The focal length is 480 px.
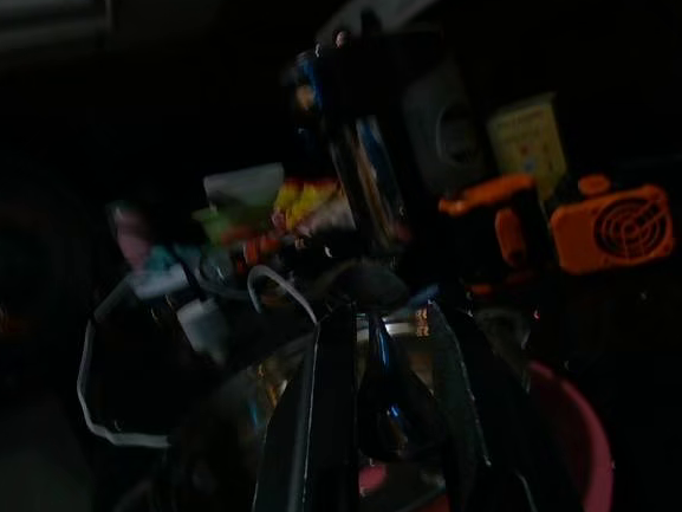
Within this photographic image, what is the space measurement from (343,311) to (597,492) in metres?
0.133

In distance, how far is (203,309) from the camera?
15.96 inches

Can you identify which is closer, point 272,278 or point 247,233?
point 272,278

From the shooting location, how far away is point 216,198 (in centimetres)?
110.5

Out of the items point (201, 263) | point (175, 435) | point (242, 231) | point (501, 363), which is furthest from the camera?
point (242, 231)

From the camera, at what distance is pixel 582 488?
0.168m

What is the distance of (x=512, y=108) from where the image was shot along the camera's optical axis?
480 millimetres

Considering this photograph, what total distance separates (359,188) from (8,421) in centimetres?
77.2

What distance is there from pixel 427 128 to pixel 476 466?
0.437 m

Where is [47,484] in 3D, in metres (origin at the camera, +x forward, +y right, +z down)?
(0.867, -0.517, 0.403)

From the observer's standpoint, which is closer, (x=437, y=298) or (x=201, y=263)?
(x=437, y=298)

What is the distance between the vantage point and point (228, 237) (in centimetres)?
113.8

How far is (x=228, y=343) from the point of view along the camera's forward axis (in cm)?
41.8

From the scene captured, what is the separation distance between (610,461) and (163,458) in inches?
7.51

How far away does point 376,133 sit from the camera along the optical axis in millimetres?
464

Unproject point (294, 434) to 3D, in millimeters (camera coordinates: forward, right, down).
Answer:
(70, -7, 26)

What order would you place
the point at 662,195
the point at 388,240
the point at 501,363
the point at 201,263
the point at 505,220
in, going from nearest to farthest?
the point at 501,363
the point at 662,195
the point at 505,220
the point at 388,240
the point at 201,263

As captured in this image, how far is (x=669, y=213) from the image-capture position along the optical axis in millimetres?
340

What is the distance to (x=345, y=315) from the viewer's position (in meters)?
0.094

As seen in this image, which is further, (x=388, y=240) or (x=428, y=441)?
(x=388, y=240)

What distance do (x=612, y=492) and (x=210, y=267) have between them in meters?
0.688

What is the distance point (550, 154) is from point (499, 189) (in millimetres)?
98

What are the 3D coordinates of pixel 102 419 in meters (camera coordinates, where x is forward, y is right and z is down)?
(0.455, -0.222, 0.152)
